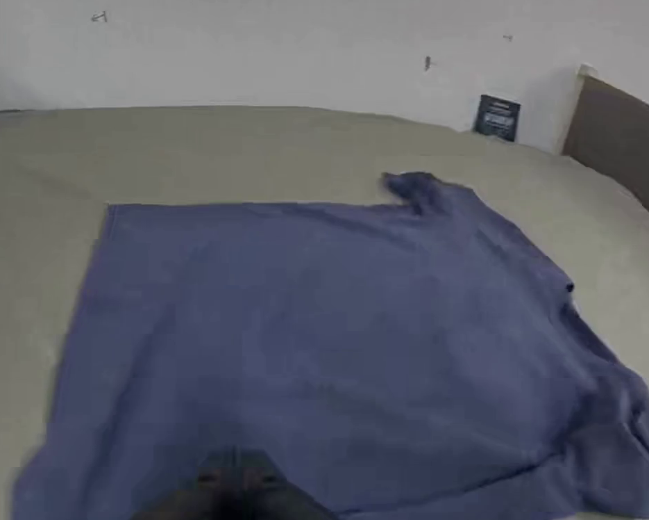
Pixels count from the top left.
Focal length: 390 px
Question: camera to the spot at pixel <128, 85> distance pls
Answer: About 0.998 metres from the camera.

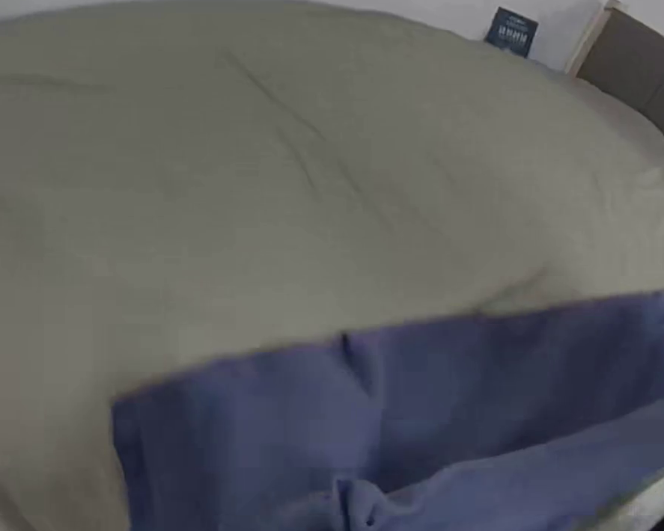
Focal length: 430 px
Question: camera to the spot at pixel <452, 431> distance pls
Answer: About 0.208 metres from the camera.

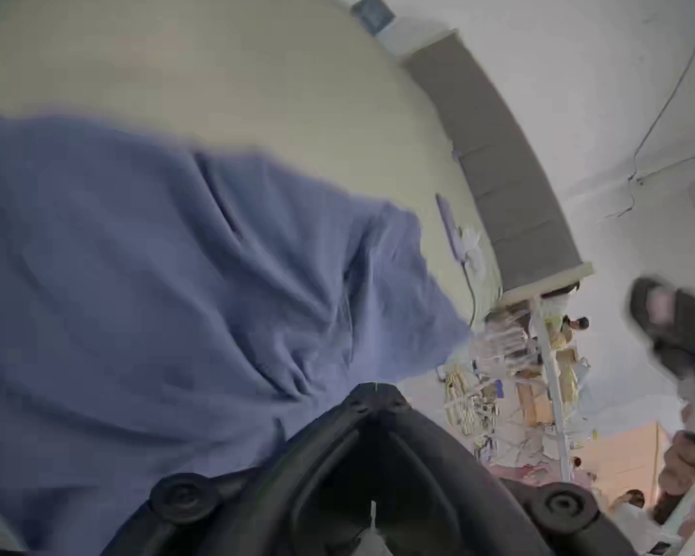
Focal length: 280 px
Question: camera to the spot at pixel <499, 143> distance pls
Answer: About 0.780 metres from the camera.

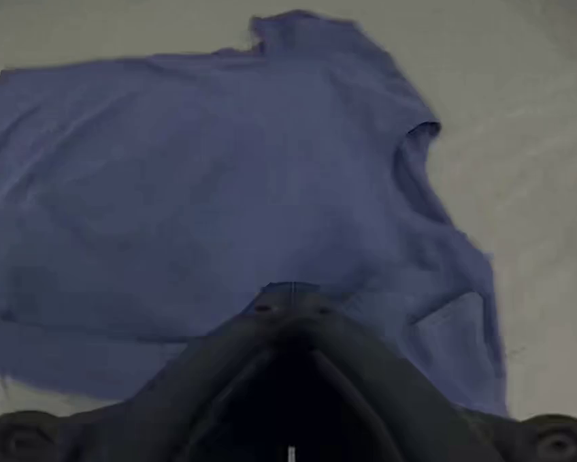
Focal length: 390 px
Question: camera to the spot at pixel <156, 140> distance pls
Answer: About 0.412 metres from the camera.

